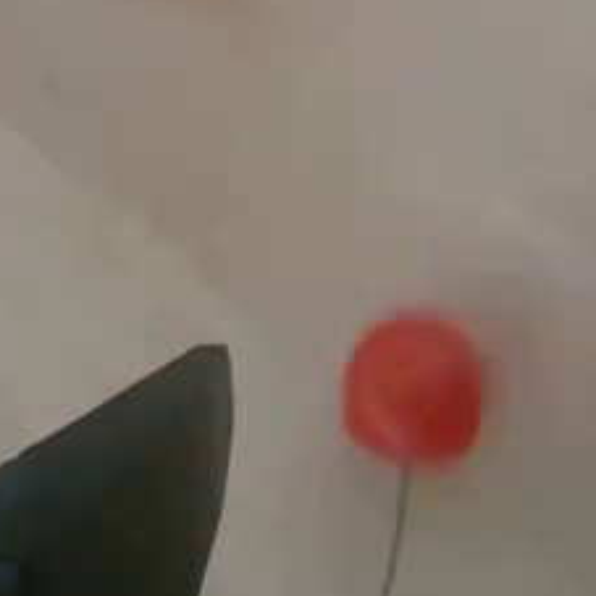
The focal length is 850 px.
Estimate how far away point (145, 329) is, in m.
0.172
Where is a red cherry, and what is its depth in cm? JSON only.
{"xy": [416, 387], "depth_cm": 13.8}
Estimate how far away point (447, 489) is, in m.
0.154
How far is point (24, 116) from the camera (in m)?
0.184
